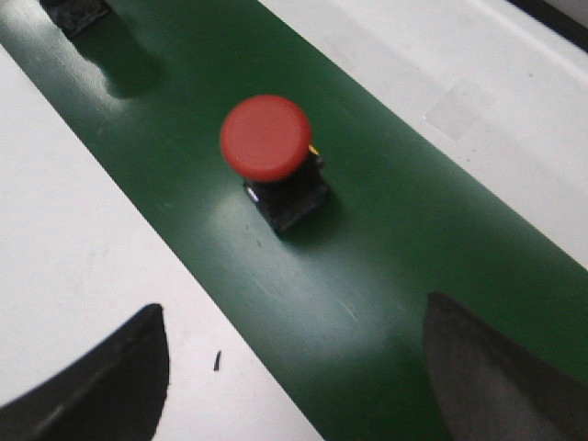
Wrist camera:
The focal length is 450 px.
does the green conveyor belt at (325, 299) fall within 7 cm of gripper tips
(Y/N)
N.
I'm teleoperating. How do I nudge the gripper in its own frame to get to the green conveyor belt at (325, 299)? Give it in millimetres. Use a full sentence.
The hand-frame displacement from the fingertips to the green conveyor belt at (325, 299) is 14 mm right, 53 mm down and 103 mm forward.
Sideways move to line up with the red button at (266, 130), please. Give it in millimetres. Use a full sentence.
In the left-right direction, the red button at (266, 130) is displaced from the claw by 13 mm left.
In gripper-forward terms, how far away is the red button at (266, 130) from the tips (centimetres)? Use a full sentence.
The remaining forward travel before the fingers are even with the red button at (266, 130) is 7.7 cm.
